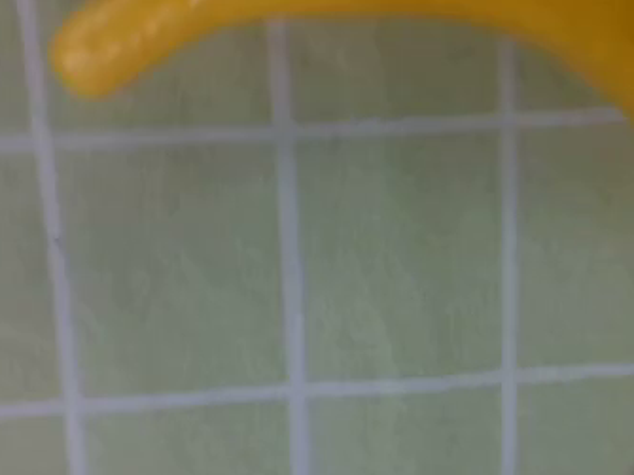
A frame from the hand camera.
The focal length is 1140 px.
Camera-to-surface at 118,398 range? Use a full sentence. From the viewpoint of this photo, the surface at 118,398 is 22.1 centimetres away.
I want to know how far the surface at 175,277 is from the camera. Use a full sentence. As far as I can tell, the surface at 175,277 is 21.8 centimetres from the camera.
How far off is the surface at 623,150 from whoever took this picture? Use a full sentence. The scene depth at the surface at 623,150 is 22.2 centimetres.
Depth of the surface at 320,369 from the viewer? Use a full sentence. The scene depth at the surface at 320,369 is 22.4 centimetres.
